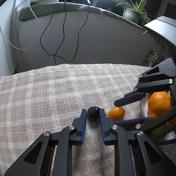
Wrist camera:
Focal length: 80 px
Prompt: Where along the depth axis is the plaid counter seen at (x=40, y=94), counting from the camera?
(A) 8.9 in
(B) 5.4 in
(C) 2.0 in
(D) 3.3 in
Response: (B)

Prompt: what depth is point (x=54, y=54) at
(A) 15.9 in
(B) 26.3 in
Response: (A)

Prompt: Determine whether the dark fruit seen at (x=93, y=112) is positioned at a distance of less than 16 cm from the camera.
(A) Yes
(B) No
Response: (A)

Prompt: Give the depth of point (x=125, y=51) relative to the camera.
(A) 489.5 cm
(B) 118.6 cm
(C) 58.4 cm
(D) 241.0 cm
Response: (C)

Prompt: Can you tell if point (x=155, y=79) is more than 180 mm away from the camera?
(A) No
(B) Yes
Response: (A)

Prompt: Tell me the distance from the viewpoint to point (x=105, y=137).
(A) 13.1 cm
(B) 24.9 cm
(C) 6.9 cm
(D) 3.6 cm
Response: (C)

